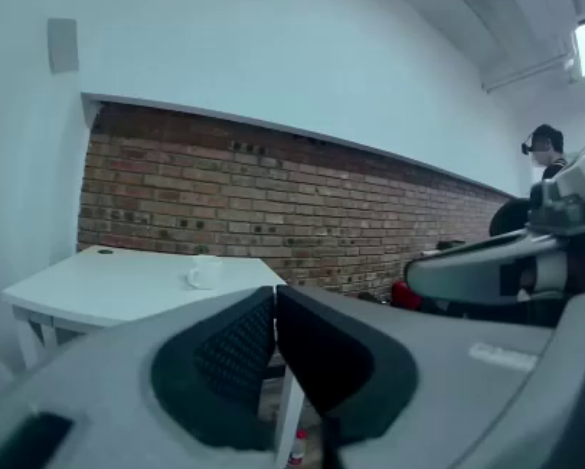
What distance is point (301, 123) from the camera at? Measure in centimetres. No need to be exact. 97
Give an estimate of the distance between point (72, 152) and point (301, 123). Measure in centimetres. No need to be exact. 107
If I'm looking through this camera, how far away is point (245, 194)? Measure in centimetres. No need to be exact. 105
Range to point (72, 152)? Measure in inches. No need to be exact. 24
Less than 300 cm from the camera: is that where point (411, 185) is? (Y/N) Y
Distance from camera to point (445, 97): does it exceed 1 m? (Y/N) Y
